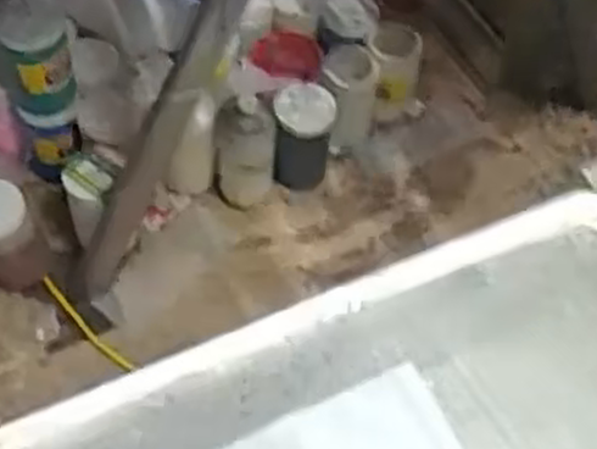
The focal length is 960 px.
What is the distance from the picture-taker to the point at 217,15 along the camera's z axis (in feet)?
3.626

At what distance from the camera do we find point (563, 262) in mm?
623

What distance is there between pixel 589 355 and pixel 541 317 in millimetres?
36

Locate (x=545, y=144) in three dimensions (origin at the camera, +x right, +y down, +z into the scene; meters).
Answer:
(0.406, -0.132, 1.569)

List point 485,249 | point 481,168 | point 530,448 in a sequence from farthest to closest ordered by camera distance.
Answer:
point 481,168
point 485,249
point 530,448

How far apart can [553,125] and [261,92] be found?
500mm

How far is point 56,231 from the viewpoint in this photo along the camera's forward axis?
155.2 cm

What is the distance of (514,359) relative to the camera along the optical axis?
1.951 feet

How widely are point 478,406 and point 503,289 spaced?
3.15 inches

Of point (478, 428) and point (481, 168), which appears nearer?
point (478, 428)

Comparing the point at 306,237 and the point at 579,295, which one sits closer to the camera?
the point at 579,295

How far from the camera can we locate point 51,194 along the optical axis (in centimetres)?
152.7

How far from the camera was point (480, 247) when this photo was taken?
63.0 centimetres

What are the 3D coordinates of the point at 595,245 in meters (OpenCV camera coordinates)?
(0.195, 0.013, 0.632)

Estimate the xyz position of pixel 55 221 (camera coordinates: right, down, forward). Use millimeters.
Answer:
(-390, -7, 1544)

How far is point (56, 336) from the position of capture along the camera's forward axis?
4.647 ft

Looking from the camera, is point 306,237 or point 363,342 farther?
point 306,237

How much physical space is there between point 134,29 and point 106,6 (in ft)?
0.195

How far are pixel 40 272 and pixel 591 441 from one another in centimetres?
104.7

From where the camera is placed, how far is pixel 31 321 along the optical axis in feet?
4.696

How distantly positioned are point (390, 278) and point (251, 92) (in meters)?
0.906

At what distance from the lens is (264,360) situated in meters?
0.593

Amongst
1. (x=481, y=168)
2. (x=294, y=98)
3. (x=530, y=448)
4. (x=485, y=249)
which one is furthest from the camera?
(x=481, y=168)
